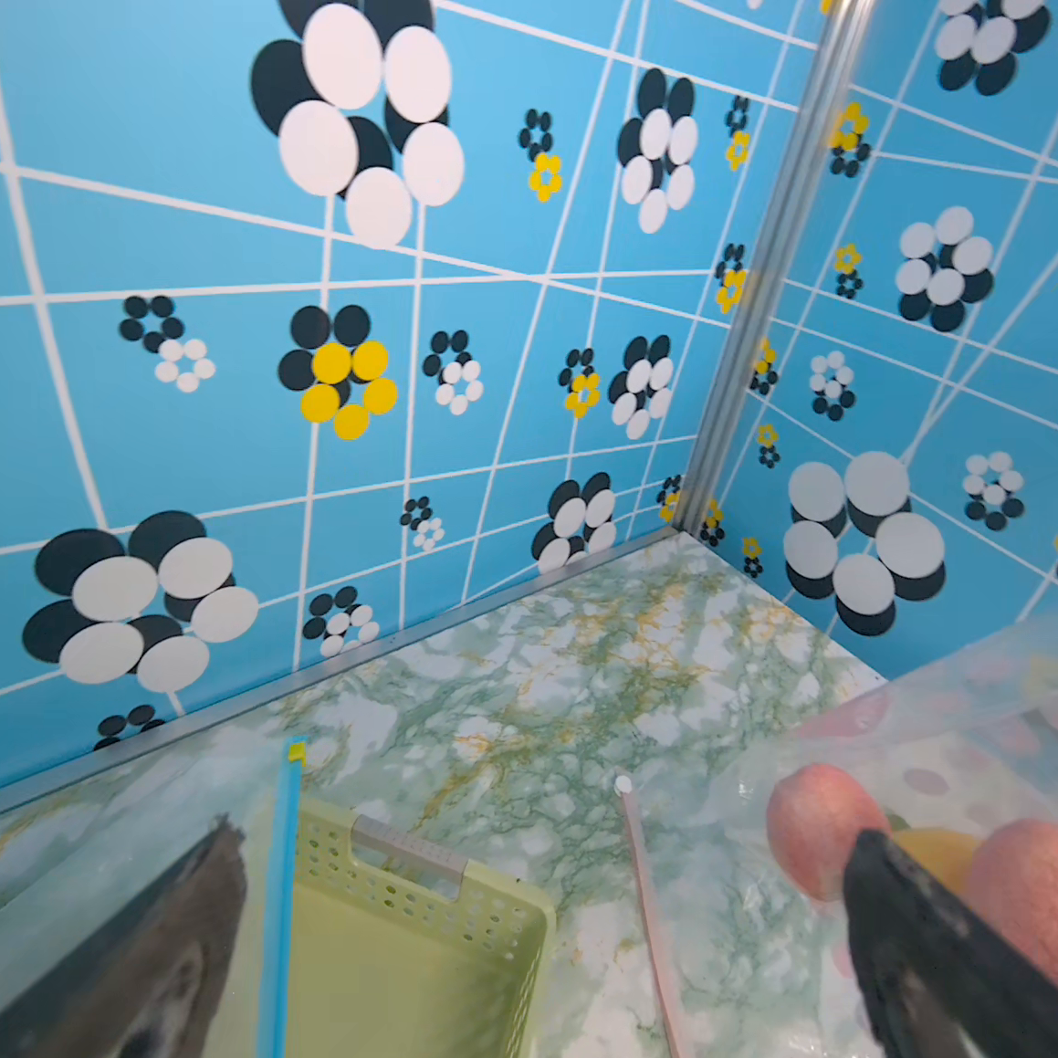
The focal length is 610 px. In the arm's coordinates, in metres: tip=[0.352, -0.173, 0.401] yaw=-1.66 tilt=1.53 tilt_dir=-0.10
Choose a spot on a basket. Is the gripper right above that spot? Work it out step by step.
Basket: at (417, 908)
Spot straight below the gripper: below the image
Error right in the image ≈ -0.024 m
Error up in the image ≈ 0.187 m
Image right, in the arm's axes = (cos(yaw), sin(yaw)) = (cos(-1.66), sin(-1.66)) = (-0.089, -0.996)
Image up, in the arm's axes = (-sin(yaw), cos(yaw)) = (0.996, -0.089)
Move = error right · image right + error up · image up = -0.024 · (-0.089, -0.996) + 0.187 · (0.996, -0.089) = (0.188, 0.007) m
Goal = tip + move = (0.352, -0.173) + (0.188, 0.007) = (0.540, -0.166) m
Distance to move = √(0.188² + 0.007²) = 0.188 m
Lined up (within 0.02 m)? 0.188 ≥ 0.02, so no
